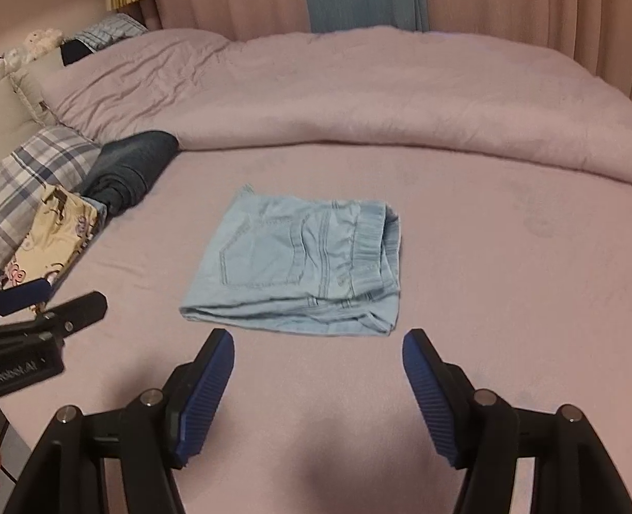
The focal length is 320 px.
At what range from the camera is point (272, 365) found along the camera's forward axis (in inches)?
11.23

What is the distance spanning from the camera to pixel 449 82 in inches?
21.07

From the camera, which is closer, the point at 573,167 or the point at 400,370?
the point at 400,370

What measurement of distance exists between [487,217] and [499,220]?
1.6 centimetres

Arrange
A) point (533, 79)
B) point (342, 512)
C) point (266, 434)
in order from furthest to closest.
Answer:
point (533, 79), point (266, 434), point (342, 512)

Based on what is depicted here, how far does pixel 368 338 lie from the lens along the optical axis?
0.289 metres

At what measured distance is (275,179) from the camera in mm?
511

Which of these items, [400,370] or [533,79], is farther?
[533,79]

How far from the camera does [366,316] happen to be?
0.304 meters

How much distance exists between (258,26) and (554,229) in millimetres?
1365

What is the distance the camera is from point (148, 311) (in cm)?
35.6

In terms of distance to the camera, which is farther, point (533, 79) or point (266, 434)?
point (533, 79)

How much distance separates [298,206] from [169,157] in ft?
1.384

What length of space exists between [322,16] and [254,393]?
4.343 ft

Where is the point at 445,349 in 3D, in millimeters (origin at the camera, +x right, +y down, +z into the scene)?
(120, 86, 265)

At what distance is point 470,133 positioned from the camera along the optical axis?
445 millimetres

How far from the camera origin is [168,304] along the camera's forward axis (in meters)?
0.359

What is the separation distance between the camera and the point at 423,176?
44.9cm

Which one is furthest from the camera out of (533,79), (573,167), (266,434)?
(533,79)

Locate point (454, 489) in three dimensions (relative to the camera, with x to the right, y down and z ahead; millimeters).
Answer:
(107, 183, 178)

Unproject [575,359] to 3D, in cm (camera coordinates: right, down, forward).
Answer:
(25.4, 10.2, 21.8)

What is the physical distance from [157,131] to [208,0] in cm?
100.6

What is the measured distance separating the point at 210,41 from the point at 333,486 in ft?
4.653
